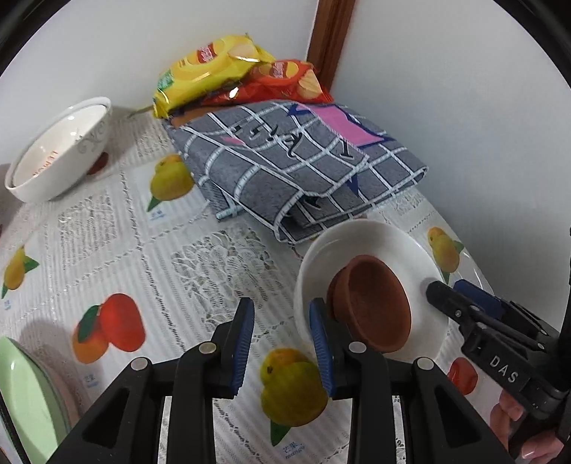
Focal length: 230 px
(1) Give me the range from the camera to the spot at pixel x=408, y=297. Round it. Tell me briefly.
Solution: Measured from the camera, the spot at pixel x=408, y=297 is 0.16 m away.
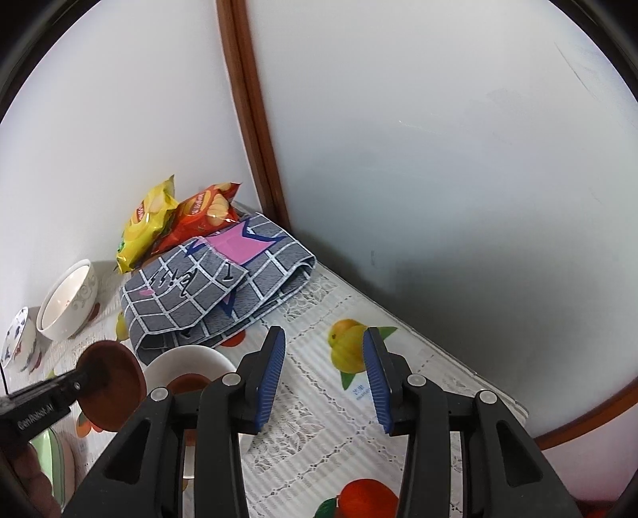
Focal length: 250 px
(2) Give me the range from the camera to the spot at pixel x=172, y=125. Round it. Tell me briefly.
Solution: Measured from the camera, the spot at pixel x=172, y=125 is 0.38 m away.
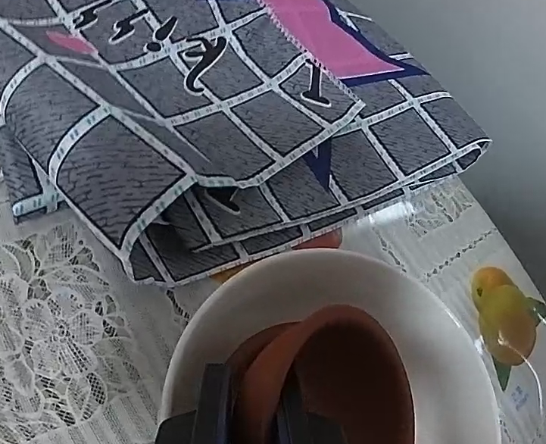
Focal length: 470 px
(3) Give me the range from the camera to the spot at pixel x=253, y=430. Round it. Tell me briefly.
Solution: Measured from the camera, the spot at pixel x=253, y=430 is 0.10 m away.
